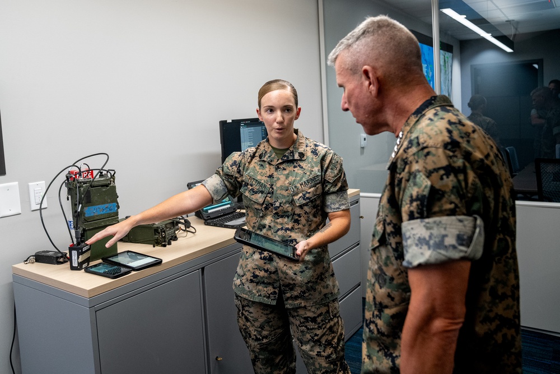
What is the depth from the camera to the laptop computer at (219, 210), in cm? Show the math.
Edges: (187, 187), (245, 217)
Actual span parallel to the image plane: about 34.1 cm
Span in the image = sqrt((245 - 187)^2 + (217 - 187)^2) = 65 px
Focal length: about 470 px
Depth = focal length * actual span / span in the image = 470 * 34.1 / 65 = 246.6 cm
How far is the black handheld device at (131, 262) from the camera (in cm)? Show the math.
Edges: (101, 259), (161, 262)
Actual span parallel to the image plane: about 22.6 cm
Span in the image = sqrt((161 - 101)^2 + (262 - 259)^2) = 60 px
Depth = focal length * actual span / span in the image = 470 * 22.6 / 60 = 177.0 cm
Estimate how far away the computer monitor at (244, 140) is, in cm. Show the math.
Edges: (219, 135), (266, 135)
Actual span parallel to the image plane: about 27.5 cm
Span in the image = 266 - 219 = 47 px
Depth = focal length * actual span / span in the image = 470 * 27.5 / 47 = 275.0 cm
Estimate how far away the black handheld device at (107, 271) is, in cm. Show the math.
Edges: (84, 269), (131, 271)
Actual span parallel to the image plane: about 17.0 cm
Span in the image = sqrt((131 - 84)^2 + (271 - 269)^2) = 47 px
Depth = focal length * actual span / span in the image = 470 * 17.0 / 47 = 170.0 cm
